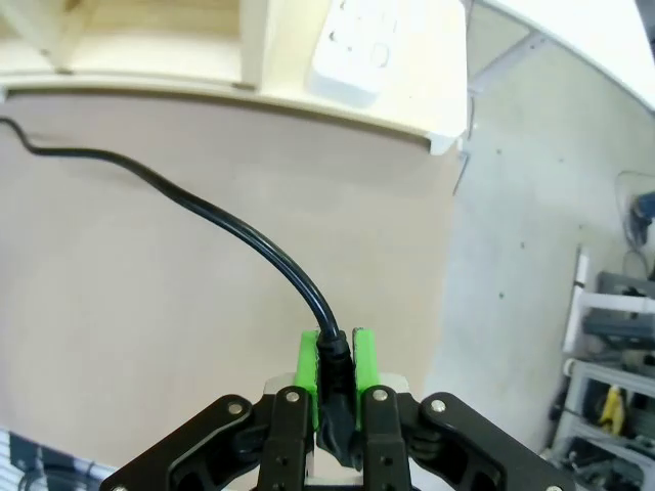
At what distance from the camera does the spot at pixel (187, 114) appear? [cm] 34.9cm.
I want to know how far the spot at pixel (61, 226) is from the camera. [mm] 322mm.
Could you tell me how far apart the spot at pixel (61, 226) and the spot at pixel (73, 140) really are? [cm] 9.4cm.
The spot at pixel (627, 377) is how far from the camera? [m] 1.098m.
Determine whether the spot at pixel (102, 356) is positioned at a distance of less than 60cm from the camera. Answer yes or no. Yes.
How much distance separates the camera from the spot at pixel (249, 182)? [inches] 14.2in.
